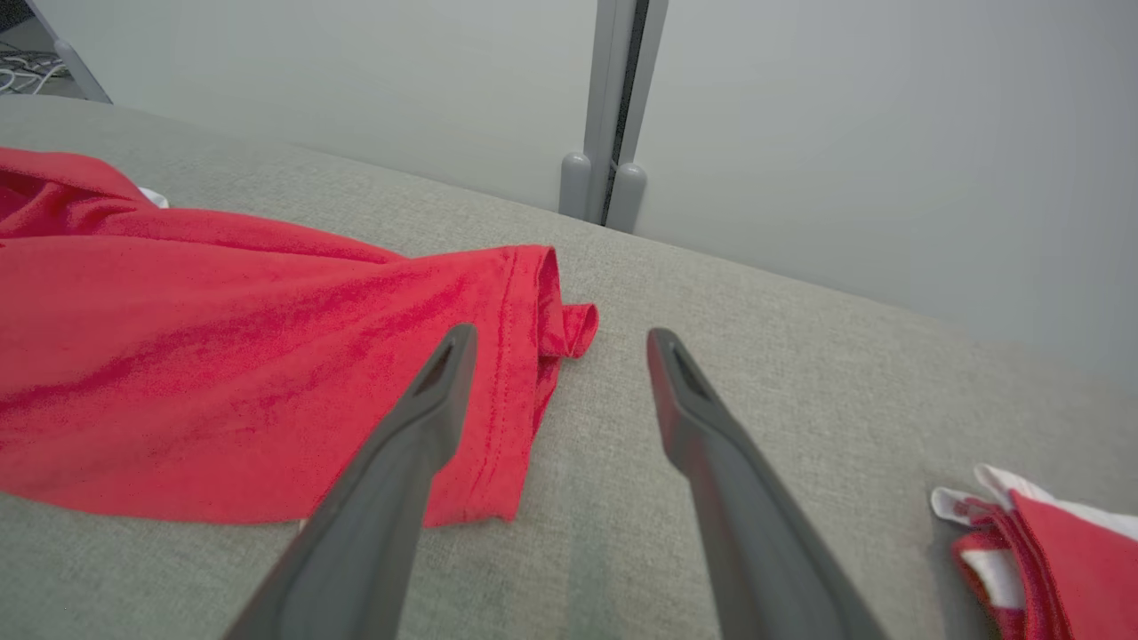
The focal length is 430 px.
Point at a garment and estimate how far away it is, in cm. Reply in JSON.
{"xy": [221, 355], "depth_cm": 17.5}
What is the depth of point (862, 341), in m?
0.24
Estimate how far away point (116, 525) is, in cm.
15.1
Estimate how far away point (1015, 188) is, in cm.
39.7
